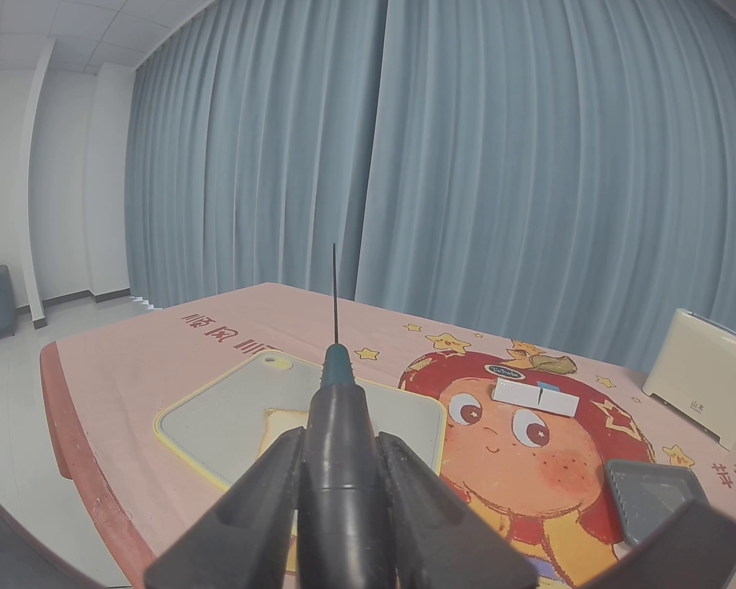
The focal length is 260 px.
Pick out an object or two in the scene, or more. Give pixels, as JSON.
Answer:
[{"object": "bread", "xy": [277, 427]}, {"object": "knife handle", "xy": [344, 476]}]

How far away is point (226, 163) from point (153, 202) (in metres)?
1.129

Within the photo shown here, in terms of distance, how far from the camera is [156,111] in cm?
155.9

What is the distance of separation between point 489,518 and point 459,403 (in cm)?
14.6

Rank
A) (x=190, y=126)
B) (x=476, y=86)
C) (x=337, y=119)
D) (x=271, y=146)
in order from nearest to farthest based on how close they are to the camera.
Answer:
(x=476, y=86)
(x=337, y=119)
(x=271, y=146)
(x=190, y=126)

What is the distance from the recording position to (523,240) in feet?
2.802

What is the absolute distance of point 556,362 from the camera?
16.17 inches

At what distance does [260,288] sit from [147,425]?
0.505 metres

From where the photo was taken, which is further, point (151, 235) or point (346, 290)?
point (151, 235)

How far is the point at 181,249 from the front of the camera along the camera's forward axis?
1682 mm

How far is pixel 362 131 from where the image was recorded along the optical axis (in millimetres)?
977

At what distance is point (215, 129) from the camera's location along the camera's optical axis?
131.1 cm

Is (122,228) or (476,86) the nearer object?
(476,86)

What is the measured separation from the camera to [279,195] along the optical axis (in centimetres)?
125.5

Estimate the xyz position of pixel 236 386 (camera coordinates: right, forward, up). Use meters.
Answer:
(-0.147, 0.254, -0.104)

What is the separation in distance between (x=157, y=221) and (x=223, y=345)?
90.03 inches

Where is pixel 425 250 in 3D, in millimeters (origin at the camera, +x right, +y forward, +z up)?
(232, 1022, 178)

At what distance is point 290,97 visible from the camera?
1053mm
